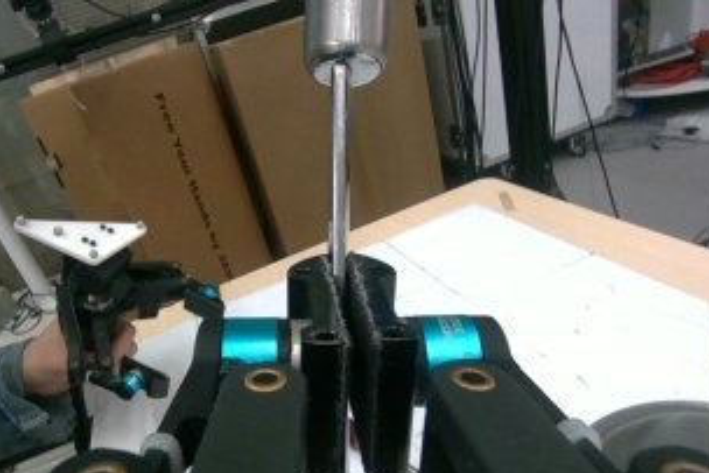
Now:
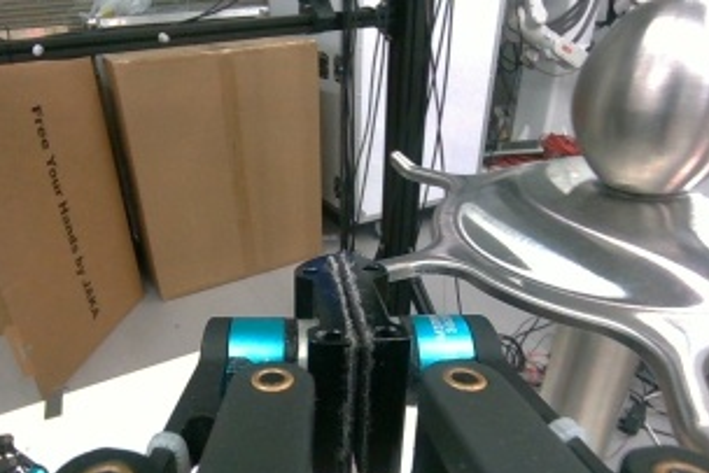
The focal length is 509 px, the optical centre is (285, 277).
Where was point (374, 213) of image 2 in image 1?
[498, 154]
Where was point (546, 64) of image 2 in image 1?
out of view
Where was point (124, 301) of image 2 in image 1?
hidden
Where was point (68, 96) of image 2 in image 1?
[185, 83]
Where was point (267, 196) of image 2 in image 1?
[381, 154]
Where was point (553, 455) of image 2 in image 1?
on the gripper
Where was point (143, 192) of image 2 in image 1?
[262, 165]
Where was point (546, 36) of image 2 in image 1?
out of view
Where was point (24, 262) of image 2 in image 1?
[166, 236]
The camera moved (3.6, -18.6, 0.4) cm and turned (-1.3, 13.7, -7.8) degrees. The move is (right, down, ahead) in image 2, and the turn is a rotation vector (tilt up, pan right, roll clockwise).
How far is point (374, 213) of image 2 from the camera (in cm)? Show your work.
In image 1: (498, 154)
Lens distortion: small
With the camera's turn undone = (498, 154) rotated by (1.3, -13.7, 7.8) degrees = (381, 171)
Disparity in y = 171 − 213 = -42 px
Pixels from centre = 171 − 277 = -106 px
Depth = (focal length × move down − pixels from centre × move ahead) / disparity = (509 × (-18.6) − (-106) × 0.4) / (-42) = (-9467.4 − (-42.4)) / (-42) = -9425 / (-42) = 224.4 cm
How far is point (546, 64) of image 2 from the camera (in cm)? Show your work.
In image 1: out of view, so can't triangulate
Depth by eye ≈ 243.7 cm
